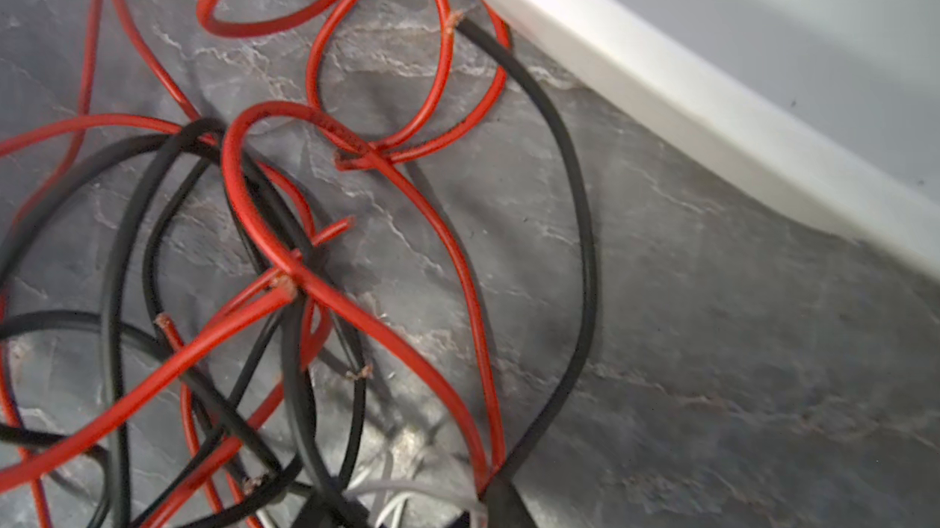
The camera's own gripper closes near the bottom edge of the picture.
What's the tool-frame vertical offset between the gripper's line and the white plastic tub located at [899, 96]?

The up/down move of the end effector in its own frame that lines it up with the white plastic tub located at [899, 96] is 6.2 cm up.

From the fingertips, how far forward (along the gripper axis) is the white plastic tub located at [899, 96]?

The gripper's remaining advance to be level with the white plastic tub located at [899, 96] is 4.4 cm.

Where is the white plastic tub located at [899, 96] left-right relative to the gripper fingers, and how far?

The side offset from the fingertips to the white plastic tub located at [899, 96] works out to 10.5 cm right.

